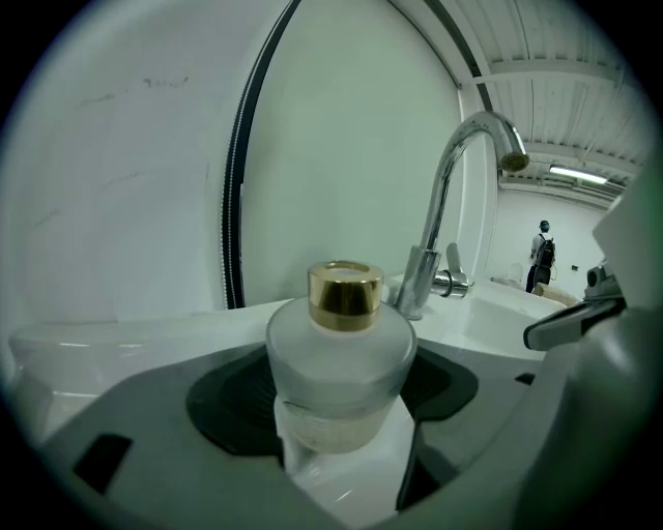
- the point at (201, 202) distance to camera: 7.5 inches
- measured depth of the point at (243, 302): 10.4 inches
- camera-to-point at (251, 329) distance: 4.9 inches
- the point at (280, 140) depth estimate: 9.1 inches
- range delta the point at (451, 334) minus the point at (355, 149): -4.2 inches
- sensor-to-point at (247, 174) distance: 8.6 inches
